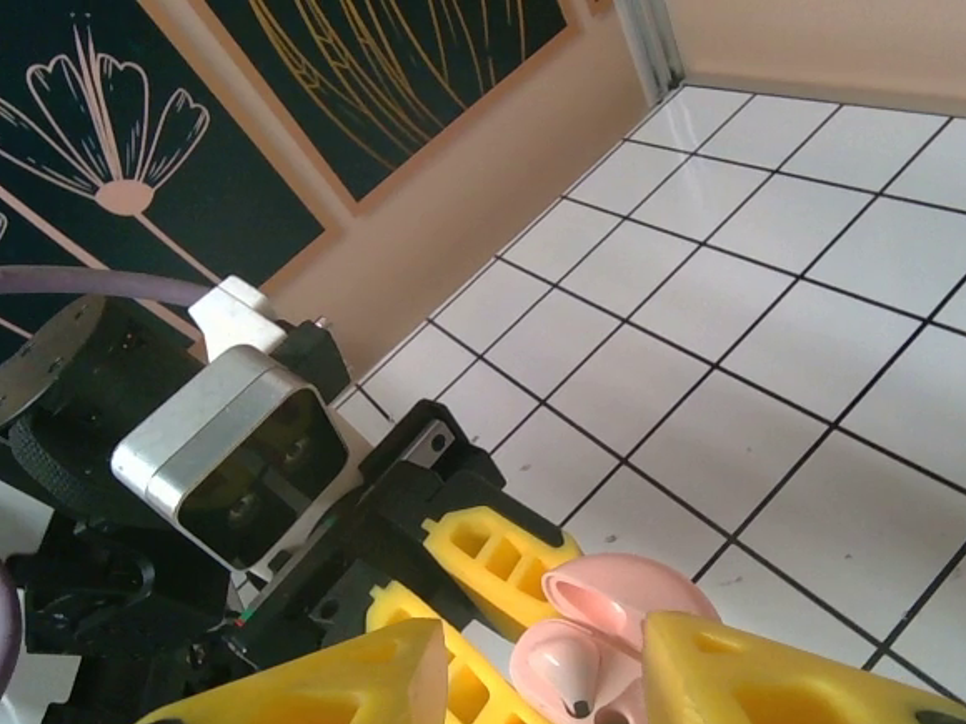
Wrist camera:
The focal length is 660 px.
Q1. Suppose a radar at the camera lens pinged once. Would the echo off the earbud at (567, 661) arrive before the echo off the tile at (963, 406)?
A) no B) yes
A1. B) yes

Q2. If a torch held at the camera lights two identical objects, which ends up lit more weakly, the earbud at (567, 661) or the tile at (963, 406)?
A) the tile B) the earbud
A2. A) the tile

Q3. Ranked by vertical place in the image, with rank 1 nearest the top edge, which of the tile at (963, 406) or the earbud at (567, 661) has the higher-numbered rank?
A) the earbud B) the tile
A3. A) the earbud

